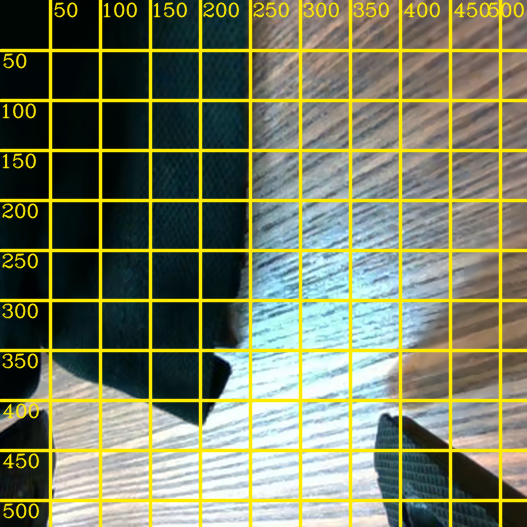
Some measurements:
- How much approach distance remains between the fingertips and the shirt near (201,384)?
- 1.1 centimeters.
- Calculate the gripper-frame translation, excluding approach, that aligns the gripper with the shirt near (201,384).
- Left: 0.5 centimeters; up: 0.4 centimeters.
